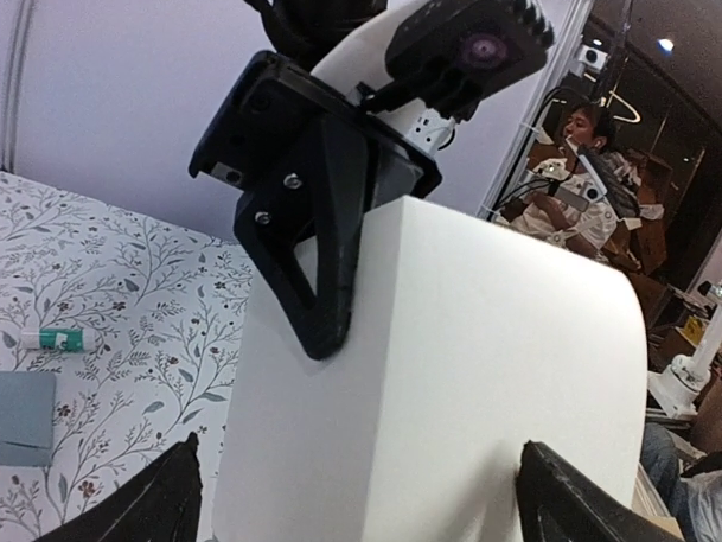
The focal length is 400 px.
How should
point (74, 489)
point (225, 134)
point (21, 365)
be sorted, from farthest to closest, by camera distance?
point (21, 365) → point (74, 489) → point (225, 134)

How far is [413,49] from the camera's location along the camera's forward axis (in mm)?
115

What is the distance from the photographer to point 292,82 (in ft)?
0.425

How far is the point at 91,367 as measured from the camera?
36.0cm

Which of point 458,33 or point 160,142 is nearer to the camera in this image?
point 458,33

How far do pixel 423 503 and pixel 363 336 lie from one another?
0.046 metres

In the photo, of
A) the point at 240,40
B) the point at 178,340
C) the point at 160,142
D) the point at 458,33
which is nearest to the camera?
the point at 458,33

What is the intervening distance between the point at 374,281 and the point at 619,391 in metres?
0.095

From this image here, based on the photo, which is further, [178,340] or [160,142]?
[160,142]

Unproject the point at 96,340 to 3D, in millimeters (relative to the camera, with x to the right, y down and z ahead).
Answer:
(-302, 81, 391)

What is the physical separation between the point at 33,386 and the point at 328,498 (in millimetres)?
385

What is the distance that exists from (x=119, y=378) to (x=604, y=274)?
0.432 metres

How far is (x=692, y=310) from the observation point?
90.15 inches

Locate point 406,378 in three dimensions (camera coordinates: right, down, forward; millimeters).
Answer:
(11, 27, 97)

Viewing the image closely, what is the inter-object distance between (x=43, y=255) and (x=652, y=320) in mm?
3881

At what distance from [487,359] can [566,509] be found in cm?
4.6

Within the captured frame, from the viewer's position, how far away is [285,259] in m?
0.148

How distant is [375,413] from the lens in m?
0.093

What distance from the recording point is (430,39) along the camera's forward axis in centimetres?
11.1

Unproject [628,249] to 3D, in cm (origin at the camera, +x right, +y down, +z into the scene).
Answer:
(282.7, -21.3, 362.9)

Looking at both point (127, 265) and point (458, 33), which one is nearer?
point (458, 33)

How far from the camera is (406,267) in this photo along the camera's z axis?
105 mm

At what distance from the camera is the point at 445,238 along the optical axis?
112mm
